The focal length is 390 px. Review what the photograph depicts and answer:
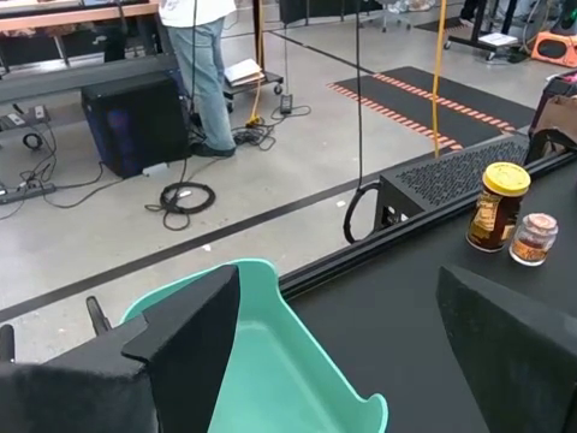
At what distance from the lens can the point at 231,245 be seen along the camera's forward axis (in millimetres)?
1814

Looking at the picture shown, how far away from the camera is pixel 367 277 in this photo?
1.516ft

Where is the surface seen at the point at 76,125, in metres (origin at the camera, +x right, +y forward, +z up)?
(-1.591, 2.967, 0.681)

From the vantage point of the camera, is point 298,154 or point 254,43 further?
point 254,43

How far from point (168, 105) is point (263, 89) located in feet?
4.38

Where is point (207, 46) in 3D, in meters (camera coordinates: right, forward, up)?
(-0.438, 2.130, 0.922)

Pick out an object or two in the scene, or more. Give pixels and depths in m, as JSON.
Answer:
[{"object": "green tray", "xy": [273, 360], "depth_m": 0.380}]

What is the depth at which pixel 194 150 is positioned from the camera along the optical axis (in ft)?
8.32

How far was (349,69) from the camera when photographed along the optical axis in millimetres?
3822

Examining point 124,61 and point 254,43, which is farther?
point 254,43

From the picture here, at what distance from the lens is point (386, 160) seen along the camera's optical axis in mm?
2377

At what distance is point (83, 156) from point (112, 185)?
0.47 m

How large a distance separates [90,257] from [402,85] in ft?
9.31

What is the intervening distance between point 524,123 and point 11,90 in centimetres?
320.3

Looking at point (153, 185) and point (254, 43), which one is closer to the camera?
point (153, 185)

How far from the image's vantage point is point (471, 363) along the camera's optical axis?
0.285 ft

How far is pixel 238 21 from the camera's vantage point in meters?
3.84

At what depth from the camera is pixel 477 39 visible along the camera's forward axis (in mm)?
3943
